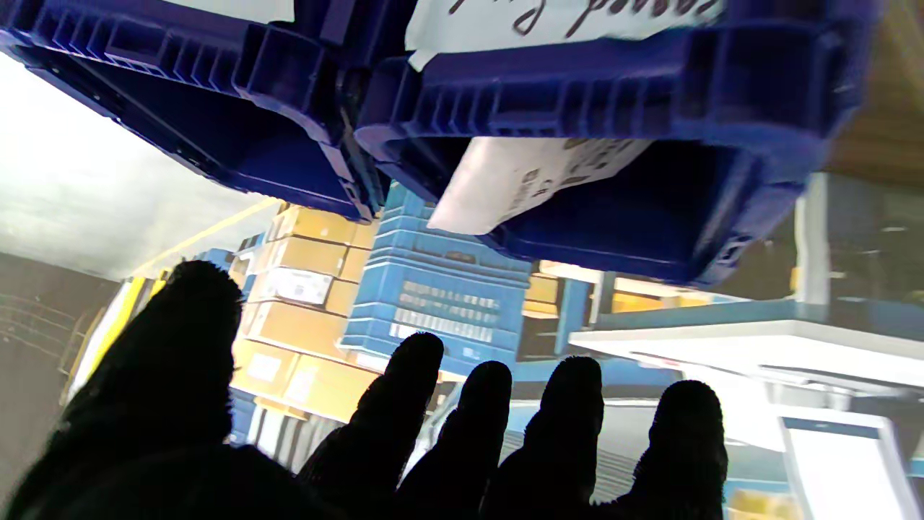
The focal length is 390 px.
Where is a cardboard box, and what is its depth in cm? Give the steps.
Position in the image: (328, 383)
Edge pixels: (322, 416), (336, 362)
Apparent size = sqrt((336 - 322)^2 + (416 - 362)^2) = 56 px
Actual size: about 6.0 cm
Depth = focal length * actual size / apparent size = 390 * 6.0 / 56 = 41.8 cm
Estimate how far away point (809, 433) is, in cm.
36.2
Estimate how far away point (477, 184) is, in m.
0.244
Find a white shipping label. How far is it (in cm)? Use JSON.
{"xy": [515, 170], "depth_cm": 23.5}
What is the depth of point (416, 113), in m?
0.187
